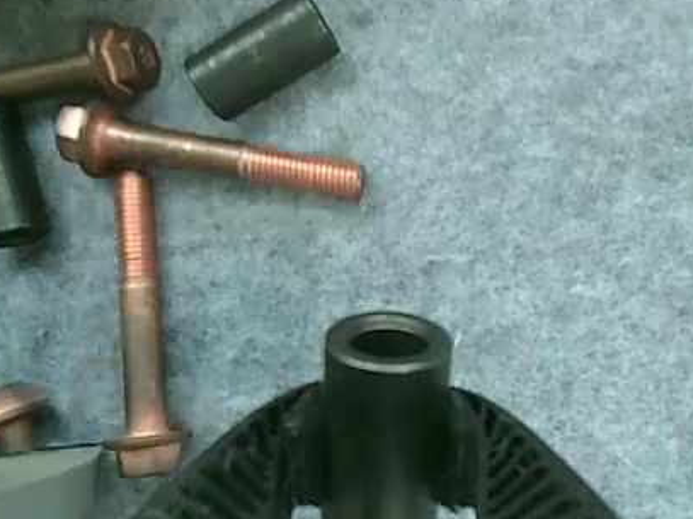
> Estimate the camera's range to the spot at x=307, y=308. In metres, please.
0.195
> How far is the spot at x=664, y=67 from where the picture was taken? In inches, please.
7.0
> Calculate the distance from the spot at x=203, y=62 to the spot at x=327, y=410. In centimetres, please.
10.7
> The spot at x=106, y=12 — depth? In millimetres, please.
212
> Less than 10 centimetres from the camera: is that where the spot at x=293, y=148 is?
no
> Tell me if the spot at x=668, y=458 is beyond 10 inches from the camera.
no
